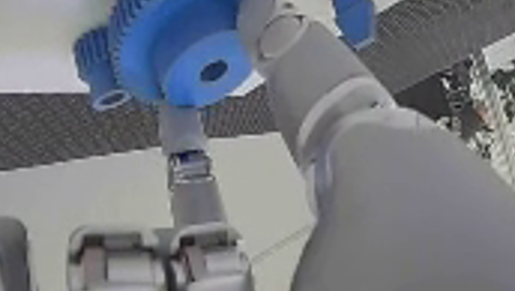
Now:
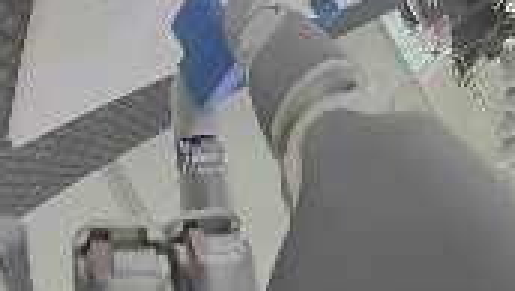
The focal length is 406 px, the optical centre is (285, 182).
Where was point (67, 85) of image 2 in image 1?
out of view
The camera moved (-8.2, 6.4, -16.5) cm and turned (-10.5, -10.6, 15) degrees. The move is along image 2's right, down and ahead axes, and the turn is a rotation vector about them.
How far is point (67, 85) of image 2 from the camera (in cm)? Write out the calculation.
Match in image 1: out of view, so can't triangulate
Estimated depth ≈ 15.2 cm
